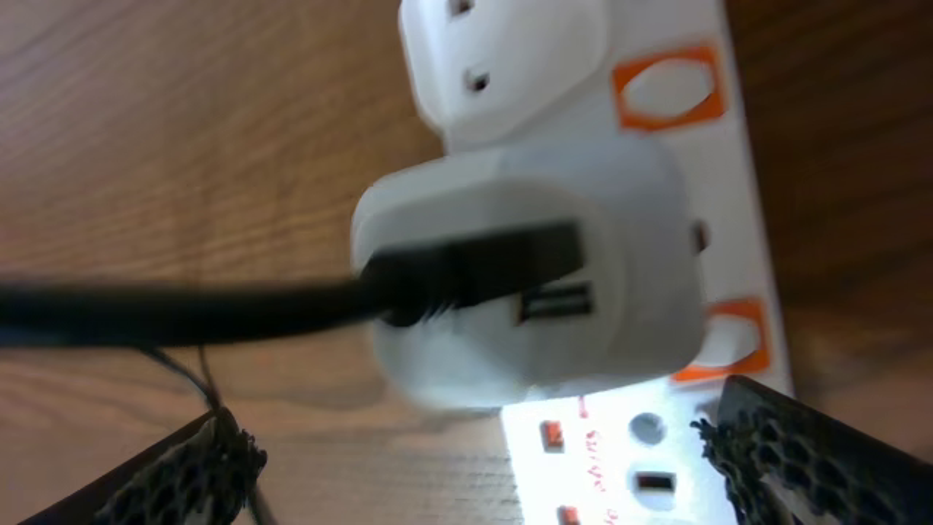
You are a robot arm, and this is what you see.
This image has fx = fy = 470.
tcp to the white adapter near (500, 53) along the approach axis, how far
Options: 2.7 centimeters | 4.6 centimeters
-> 4.6 centimeters
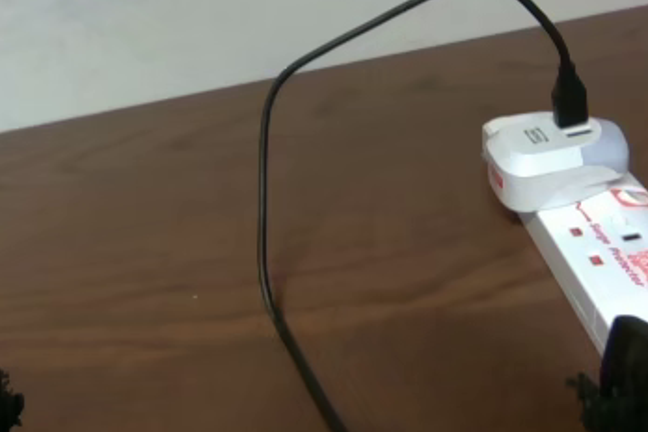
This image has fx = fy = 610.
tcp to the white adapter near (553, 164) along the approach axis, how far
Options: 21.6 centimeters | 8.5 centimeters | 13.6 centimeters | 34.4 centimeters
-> 21.6 centimeters
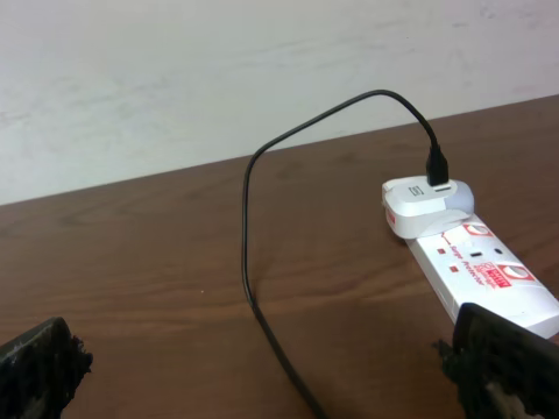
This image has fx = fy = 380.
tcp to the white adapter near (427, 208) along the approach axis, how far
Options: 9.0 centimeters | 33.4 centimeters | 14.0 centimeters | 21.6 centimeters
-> 21.6 centimeters
